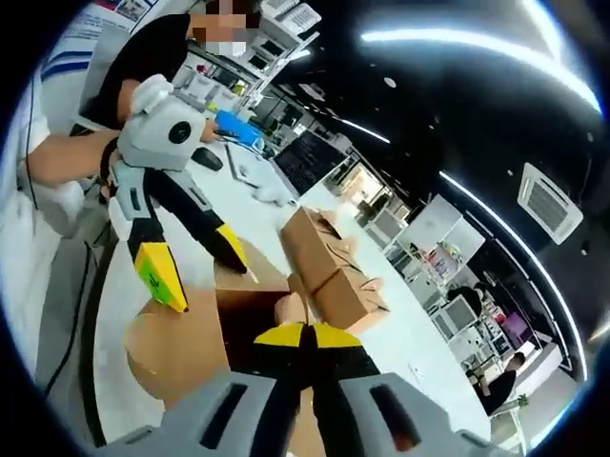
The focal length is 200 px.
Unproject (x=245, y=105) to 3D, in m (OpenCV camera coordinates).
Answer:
(-0.640, -1.276, 1.703)

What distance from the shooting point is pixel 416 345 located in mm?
494

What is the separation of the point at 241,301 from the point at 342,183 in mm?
5615

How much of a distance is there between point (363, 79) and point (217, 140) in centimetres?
354.9

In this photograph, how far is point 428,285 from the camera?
8.720 feet

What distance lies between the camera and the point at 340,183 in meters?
5.51

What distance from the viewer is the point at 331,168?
2.254ft

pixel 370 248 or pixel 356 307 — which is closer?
pixel 356 307

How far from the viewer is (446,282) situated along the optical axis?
3.09 meters

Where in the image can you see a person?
[156,48]

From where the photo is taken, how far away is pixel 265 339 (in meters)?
0.08

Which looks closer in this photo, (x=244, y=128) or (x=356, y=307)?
(x=356, y=307)

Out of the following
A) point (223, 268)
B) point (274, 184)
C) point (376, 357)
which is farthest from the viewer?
point (274, 184)

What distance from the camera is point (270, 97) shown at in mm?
5058

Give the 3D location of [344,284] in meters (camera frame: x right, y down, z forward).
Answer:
(0.062, 0.093, 0.331)

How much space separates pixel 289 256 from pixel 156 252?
33.6 centimetres

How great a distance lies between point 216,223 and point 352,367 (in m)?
0.17

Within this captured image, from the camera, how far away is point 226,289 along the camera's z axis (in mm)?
145
